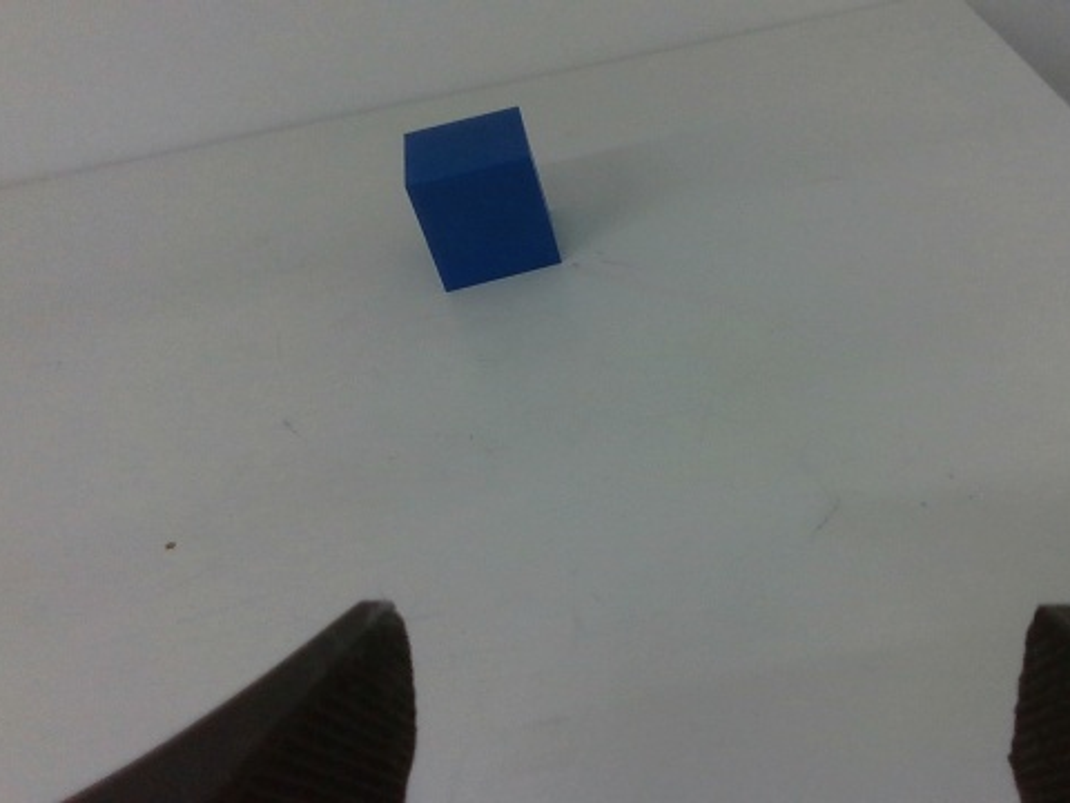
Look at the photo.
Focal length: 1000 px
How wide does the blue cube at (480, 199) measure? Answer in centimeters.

Somewhere near 5.1 cm.

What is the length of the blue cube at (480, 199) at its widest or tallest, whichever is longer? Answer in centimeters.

7.2 cm or so.

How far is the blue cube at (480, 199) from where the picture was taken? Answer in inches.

It's about 16.2 in away.

